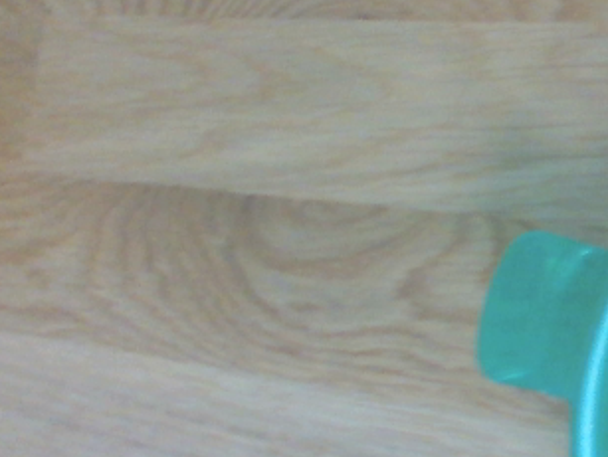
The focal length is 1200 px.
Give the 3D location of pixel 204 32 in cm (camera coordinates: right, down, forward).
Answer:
(-2.9, -5.8, 36.2)

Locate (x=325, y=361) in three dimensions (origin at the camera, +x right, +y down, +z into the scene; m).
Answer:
(0.006, 0.036, 0.327)

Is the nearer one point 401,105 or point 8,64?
point 401,105

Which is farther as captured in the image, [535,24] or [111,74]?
[111,74]

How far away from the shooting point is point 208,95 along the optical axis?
1.176 feet

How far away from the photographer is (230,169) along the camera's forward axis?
351mm

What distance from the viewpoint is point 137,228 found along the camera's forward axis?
14.42 inches

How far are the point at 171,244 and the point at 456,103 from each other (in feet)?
0.321

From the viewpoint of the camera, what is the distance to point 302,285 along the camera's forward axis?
0.334 metres

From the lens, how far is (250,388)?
339 mm

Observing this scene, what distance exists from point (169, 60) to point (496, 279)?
141 millimetres

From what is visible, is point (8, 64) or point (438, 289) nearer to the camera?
point (438, 289)

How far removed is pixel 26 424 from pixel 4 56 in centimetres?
11.9

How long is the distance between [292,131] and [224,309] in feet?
0.179

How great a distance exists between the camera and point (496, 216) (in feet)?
1.004

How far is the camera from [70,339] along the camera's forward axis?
1.232ft

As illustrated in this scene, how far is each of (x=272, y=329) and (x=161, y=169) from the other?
0.063 meters

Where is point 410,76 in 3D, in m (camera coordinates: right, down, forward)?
(0.029, -0.041, 0.324)

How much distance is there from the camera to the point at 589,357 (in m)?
0.257

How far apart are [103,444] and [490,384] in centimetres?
12.6

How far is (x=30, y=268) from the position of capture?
1.270 ft
